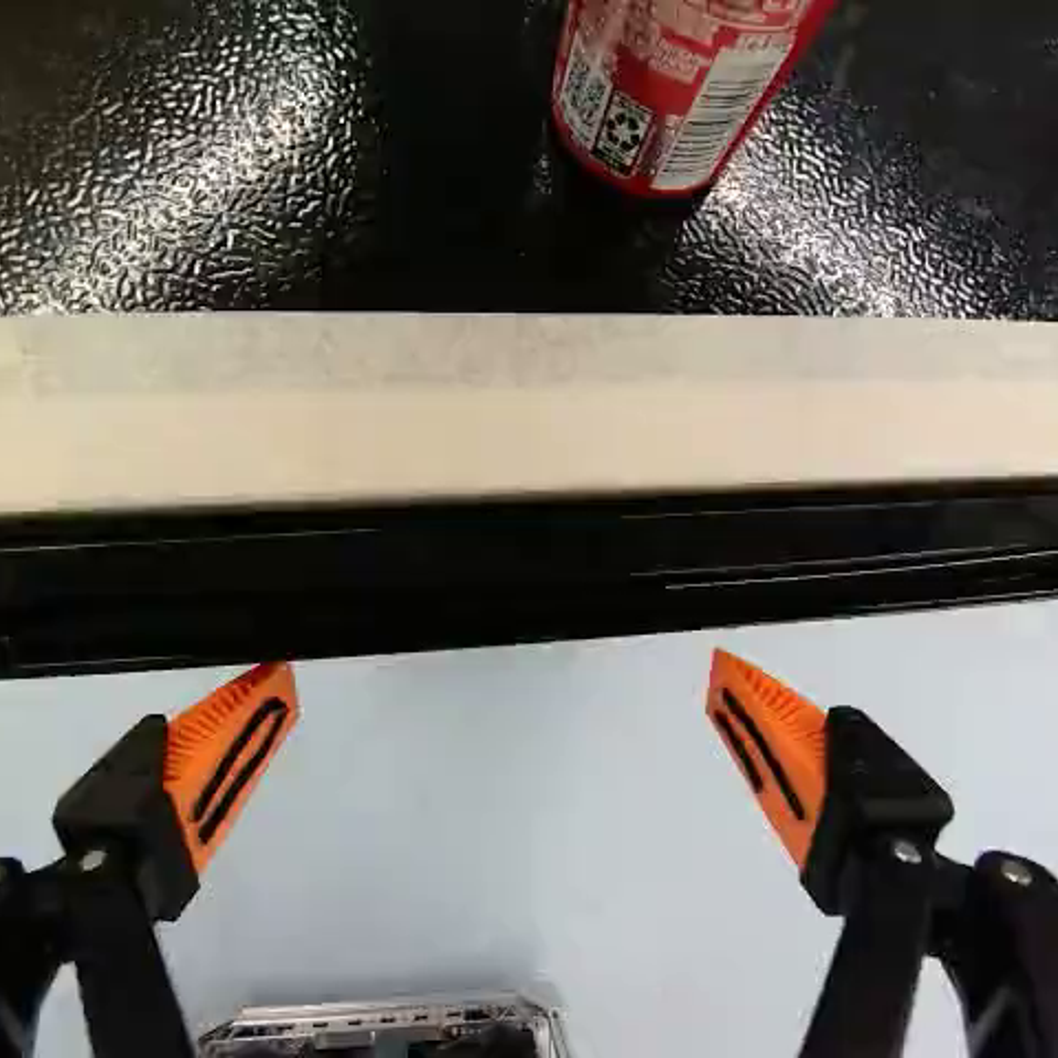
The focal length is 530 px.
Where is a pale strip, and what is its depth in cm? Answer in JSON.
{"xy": [223, 408], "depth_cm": 13.2}
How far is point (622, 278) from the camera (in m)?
0.151
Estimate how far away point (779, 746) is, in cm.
13.4
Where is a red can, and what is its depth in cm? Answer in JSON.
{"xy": [664, 82], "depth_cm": 11.9}
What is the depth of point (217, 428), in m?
0.132
